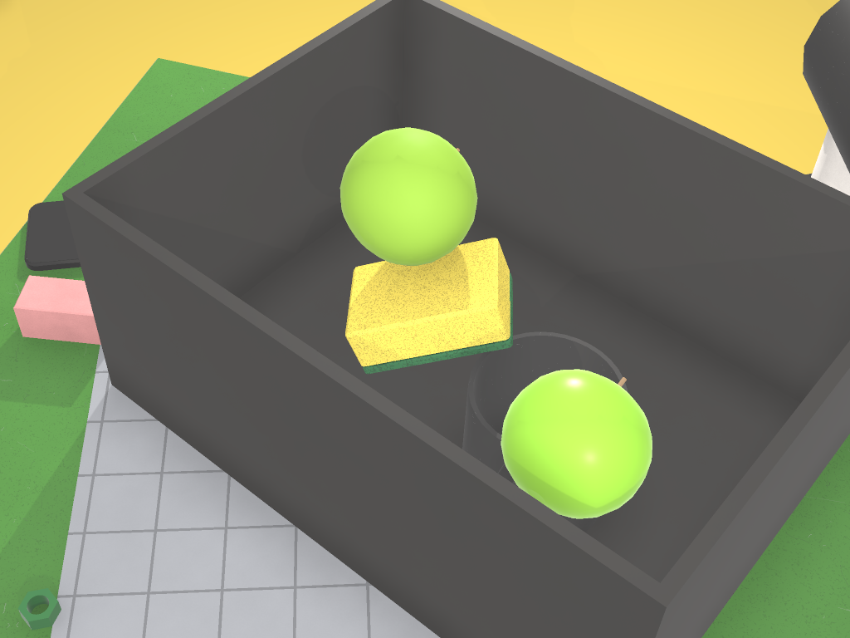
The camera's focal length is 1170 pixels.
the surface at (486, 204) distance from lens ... 35.0 inches
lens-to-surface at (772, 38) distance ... 88.1 inches
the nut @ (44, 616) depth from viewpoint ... 25.9 inches
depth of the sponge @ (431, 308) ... 26.6 inches
